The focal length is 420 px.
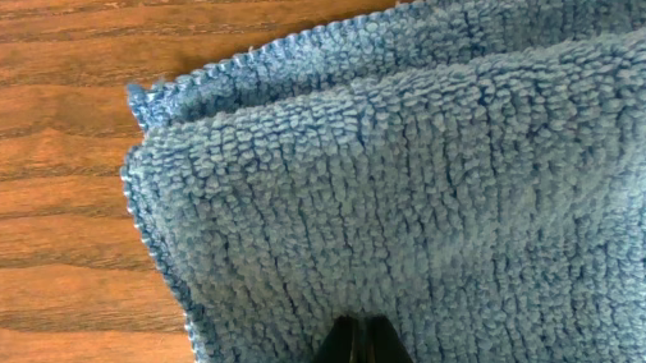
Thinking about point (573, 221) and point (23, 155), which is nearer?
point (573, 221)

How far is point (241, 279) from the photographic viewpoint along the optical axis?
93 millimetres

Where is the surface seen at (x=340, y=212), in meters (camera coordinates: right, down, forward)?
(0.004, 0.007, 0.088)

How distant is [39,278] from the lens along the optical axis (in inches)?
4.22

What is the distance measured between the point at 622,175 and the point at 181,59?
10.0cm

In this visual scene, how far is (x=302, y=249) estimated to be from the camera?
0.295ft

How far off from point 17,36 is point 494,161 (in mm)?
114

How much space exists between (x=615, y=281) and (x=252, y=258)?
0.079 meters

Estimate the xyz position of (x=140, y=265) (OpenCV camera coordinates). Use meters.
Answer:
(-0.044, 0.020, 0.103)

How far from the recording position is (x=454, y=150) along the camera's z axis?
82 millimetres

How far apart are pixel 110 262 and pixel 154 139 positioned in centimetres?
3.5

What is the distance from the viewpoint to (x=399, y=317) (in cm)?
9.1

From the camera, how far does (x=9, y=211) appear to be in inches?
4.24

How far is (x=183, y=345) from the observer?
0.103m

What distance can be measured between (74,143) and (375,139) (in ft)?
0.239

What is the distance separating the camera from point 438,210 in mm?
85

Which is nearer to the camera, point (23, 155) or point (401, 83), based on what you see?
point (401, 83)

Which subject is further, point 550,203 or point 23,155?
point 23,155

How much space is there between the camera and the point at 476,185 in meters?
0.083

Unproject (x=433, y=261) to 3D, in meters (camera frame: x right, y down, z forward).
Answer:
(0.024, 0.017, 0.088)

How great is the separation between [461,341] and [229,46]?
3.35 inches
